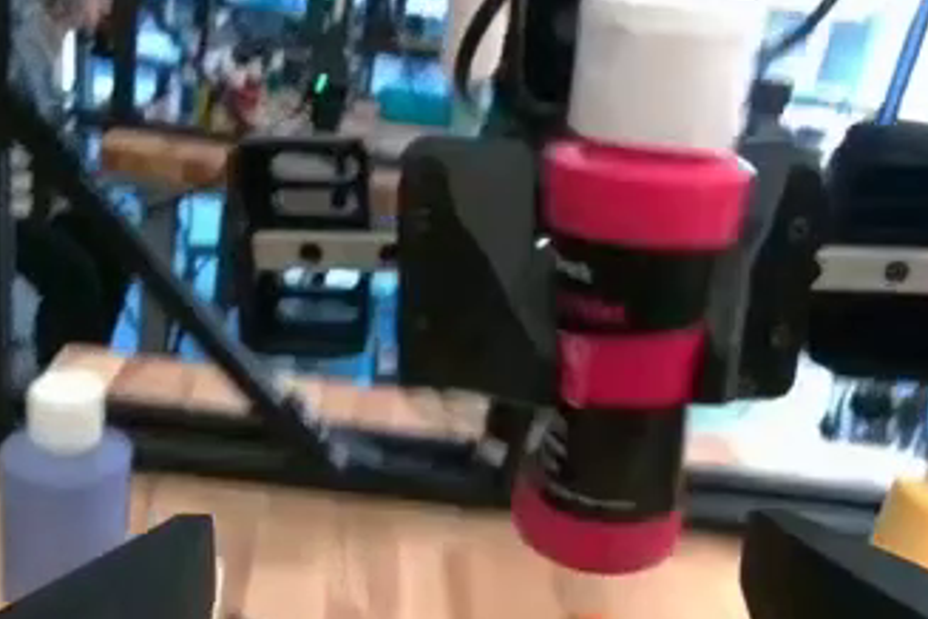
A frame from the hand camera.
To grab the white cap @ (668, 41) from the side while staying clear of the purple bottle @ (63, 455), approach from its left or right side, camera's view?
right

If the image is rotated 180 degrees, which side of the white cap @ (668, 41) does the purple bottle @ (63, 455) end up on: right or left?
right

